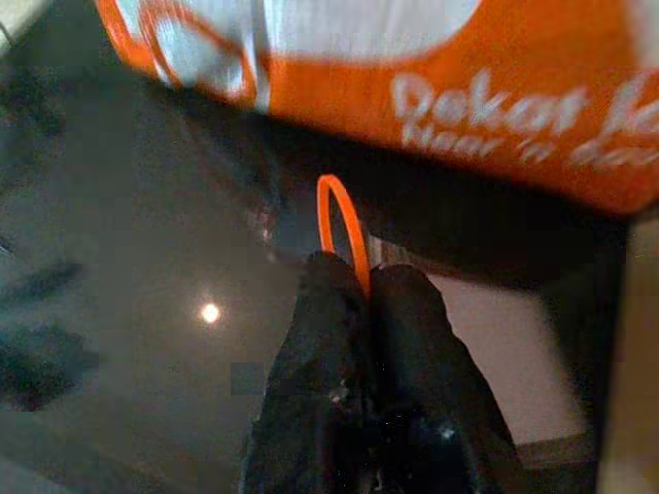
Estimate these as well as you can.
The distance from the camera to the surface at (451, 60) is 11.7 cm.
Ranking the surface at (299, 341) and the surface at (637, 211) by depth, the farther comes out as the surface at (637, 211).
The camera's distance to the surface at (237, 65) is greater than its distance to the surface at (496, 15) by 6.2 cm.
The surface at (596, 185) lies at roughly 14.8 cm from the camera.
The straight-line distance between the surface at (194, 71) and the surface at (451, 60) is 11.3 cm.
